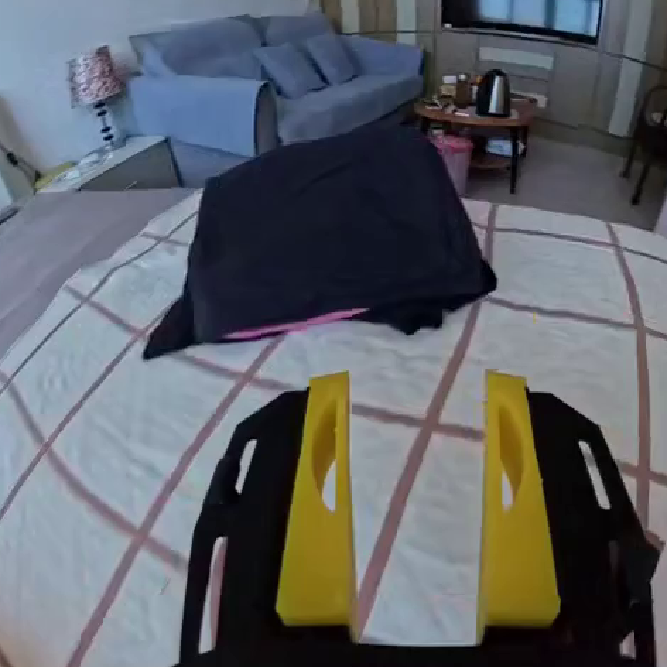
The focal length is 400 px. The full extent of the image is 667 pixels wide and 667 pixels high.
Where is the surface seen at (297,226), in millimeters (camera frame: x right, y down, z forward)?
(-43, -124, 458)

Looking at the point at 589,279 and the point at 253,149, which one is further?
the point at 253,149

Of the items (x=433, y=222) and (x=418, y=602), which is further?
(x=433, y=222)

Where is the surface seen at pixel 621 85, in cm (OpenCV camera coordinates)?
(200.9, -195.0, 214.1)

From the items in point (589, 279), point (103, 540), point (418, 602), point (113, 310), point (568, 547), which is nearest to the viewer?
point (568, 547)

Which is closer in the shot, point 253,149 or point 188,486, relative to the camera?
point 188,486

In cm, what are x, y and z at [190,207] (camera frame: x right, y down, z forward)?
(-28.9, -25.3, 76.1)

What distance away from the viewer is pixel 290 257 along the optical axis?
0.433 meters

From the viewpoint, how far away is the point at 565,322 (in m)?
0.372

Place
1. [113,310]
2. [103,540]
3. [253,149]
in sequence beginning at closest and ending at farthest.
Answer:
[103,540] < [113,310] < [253,149]

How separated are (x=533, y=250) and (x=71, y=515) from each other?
0.609 meters

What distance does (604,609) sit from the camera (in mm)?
47

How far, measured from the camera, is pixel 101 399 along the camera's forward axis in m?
0.411

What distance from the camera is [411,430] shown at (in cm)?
31.4

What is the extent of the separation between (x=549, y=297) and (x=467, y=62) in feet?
10.572

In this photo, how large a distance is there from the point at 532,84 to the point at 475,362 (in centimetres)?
325.4

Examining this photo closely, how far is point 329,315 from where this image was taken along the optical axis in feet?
1.387

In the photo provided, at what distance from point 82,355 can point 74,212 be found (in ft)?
2.279

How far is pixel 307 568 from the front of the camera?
0.217ft

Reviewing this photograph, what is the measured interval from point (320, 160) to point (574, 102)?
305.8 centimetres

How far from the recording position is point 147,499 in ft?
1.012

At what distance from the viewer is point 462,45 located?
2613 millimetres

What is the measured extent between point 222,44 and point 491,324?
2291mm
